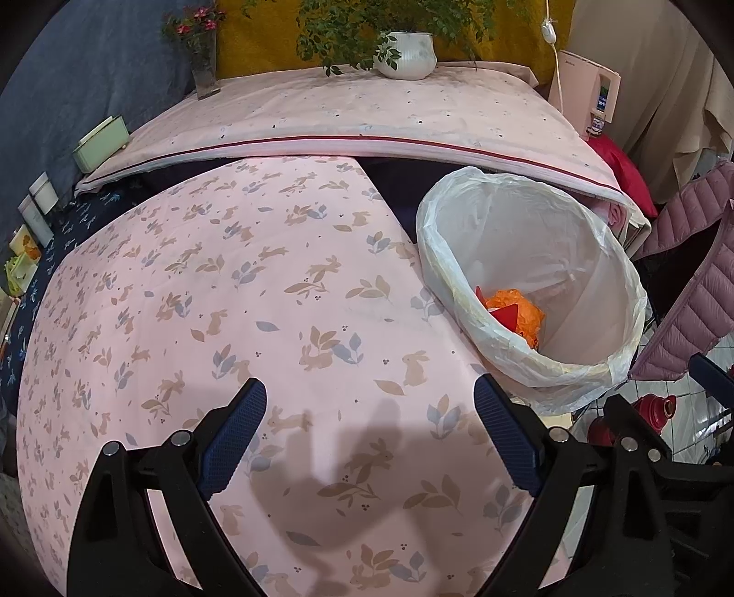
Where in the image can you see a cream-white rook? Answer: Not in view
Locate the bin and estimate the distance from the camera (inches). Answer: x=542, y=368, 6.2 inches
For this image, determine the depth of the pink rabbit-print table at x=230, y=299. In inches, please. Answer: ~8.8 inches
quick q: the orange bag at x=529, y=314 under 8.6 inches from the cam? Answer: Nope
